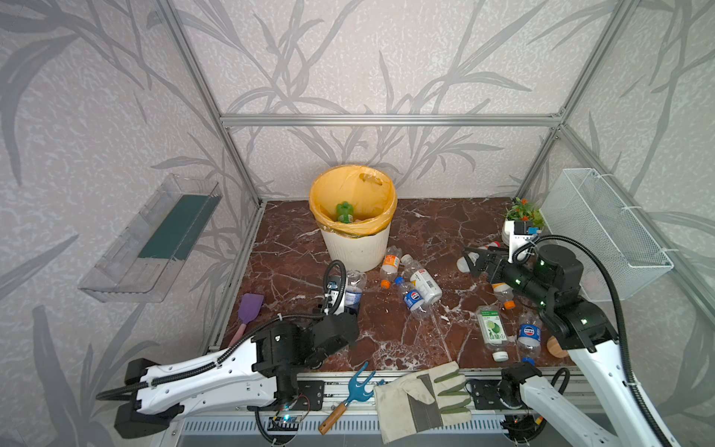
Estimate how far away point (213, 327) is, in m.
0.921
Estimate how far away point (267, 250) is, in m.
1.063
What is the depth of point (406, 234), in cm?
111.1
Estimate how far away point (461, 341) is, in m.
0.843
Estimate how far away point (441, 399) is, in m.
0.735
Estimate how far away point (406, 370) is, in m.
0.801
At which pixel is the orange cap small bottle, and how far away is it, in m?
(388, 271), 0.984 m
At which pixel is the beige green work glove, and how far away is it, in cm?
(432, 398), 73.6 cm
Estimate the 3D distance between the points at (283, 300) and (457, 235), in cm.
69.9
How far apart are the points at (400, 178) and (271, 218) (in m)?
0.577
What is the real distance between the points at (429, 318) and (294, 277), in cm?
49.1
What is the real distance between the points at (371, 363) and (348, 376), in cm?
7.3
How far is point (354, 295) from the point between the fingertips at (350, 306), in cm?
6.3
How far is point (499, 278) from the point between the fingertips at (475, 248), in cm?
10.4
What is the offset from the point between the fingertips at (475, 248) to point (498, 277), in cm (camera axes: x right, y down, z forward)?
1.7, 5.5, -8.8
